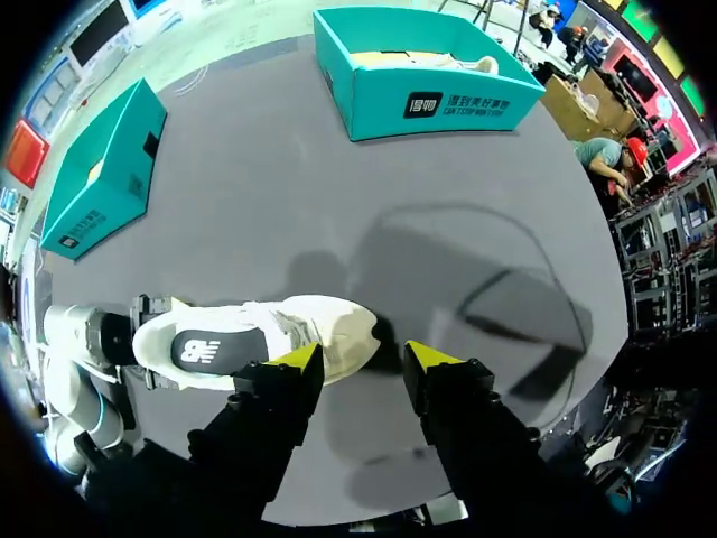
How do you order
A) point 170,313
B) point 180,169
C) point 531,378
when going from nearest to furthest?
point 170,313 < point 531,378 < point 180,169

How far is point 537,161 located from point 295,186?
488 millimetres

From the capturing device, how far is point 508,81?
241mm

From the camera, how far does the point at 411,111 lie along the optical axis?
0.988 feet

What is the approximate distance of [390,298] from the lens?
11.72 inches

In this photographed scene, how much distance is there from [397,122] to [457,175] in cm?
12.8

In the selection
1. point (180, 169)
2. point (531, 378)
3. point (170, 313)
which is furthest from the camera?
point (180, 169)

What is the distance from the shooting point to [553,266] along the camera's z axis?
1.076 feet

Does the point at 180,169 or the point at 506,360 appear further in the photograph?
the point at 180,169

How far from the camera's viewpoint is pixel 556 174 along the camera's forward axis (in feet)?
1.25

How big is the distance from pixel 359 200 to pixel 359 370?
0.23 m

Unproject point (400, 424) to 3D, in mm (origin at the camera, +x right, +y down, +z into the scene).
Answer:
(49, 222, 258)

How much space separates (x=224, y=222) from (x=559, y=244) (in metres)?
0.58

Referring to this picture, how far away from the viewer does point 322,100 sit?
0.37 m

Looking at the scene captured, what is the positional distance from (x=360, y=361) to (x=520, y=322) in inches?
10.14

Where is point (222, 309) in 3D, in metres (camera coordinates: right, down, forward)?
(-0.164, 0.060, 0.236)

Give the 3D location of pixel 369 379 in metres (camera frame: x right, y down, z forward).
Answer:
(0.007, 0.153, 0.272)

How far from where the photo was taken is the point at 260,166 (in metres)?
0.33

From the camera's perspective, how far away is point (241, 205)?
0.31m

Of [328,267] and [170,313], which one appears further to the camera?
[328,267]

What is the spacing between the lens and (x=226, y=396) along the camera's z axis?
24.9cm

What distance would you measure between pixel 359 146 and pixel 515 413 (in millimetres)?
505

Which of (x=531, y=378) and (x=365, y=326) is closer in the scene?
(x=365, y=326)
